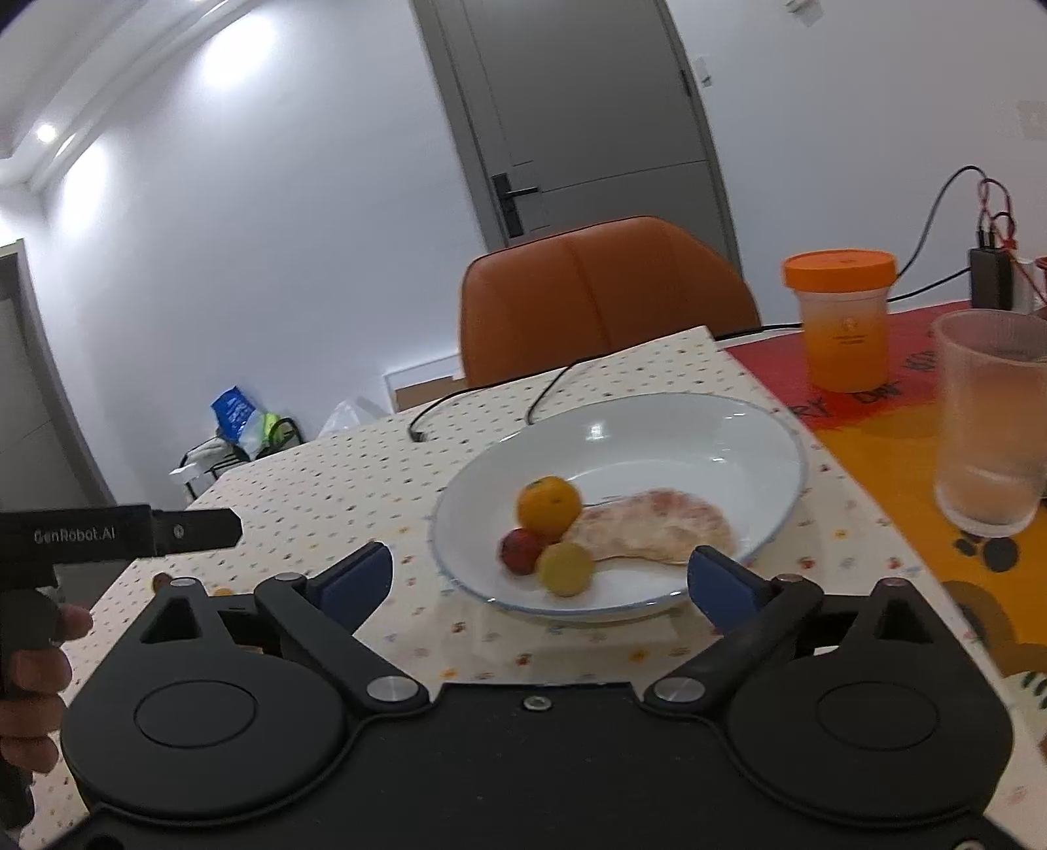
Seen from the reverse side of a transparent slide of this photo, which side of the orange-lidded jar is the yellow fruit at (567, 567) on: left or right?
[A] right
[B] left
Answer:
A
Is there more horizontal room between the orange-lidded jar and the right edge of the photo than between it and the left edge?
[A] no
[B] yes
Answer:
A
